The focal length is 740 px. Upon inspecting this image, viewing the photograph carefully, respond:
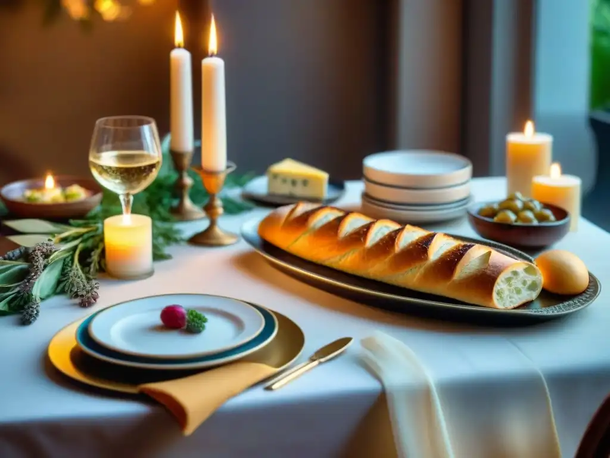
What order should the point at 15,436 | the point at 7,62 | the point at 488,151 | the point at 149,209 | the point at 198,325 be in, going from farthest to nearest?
1. the point at 7,62
2. the point at 488,151
3. the point at 149,209
4. the point at 198,325
5. the point at 15,436

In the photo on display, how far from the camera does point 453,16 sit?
2814 mm

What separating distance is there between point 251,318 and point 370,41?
2.29 meters

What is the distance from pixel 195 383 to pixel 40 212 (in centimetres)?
84

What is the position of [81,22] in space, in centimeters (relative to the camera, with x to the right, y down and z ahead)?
(-100, -92, 333)

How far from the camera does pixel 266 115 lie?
315cm

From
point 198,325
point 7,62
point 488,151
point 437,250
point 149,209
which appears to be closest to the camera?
point 198,325

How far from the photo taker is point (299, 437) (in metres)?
0.87

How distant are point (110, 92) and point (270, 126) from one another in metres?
0.80

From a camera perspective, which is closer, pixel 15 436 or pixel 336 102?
pixel 15 436

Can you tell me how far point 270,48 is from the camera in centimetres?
305

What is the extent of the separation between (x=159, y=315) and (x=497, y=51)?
6.30ft

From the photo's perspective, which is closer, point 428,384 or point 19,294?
point 428,384

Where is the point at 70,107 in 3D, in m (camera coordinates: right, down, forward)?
(-1.08, -0.56, 3.42)

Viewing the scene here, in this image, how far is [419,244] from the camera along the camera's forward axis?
45.3 inches

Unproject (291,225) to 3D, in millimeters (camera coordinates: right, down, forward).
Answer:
(-24, -7, 1338)

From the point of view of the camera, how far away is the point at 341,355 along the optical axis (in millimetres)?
964

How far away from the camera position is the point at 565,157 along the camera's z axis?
263 cm

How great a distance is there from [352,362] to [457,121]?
6.97 feet

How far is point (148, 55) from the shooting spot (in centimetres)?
337

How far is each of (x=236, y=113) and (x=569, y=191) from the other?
1.86 m

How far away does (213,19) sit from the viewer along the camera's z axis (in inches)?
55.9

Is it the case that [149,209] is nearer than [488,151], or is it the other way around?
[149,209]
